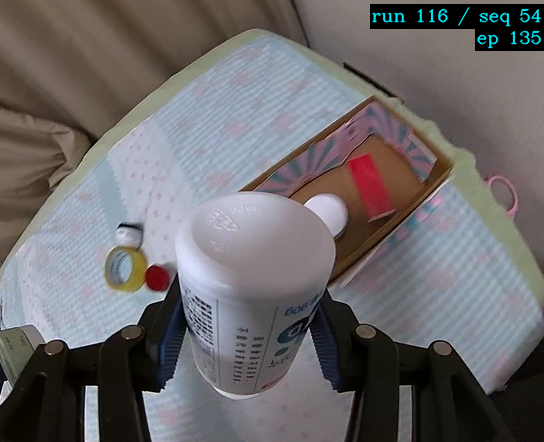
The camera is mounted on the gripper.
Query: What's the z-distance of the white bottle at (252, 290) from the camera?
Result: 7.0 cm
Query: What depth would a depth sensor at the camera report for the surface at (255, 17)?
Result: 74.6 cm
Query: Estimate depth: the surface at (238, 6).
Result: 68.2 cm
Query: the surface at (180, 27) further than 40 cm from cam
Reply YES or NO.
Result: YES
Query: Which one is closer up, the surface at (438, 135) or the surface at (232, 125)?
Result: the surface at (438, 135)
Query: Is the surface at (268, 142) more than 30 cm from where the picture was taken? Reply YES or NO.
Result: YES
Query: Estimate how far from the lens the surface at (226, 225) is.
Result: 8.9 cm
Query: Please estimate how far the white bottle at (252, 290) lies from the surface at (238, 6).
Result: 95.8 cm
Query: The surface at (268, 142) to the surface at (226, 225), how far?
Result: 45.7 cm
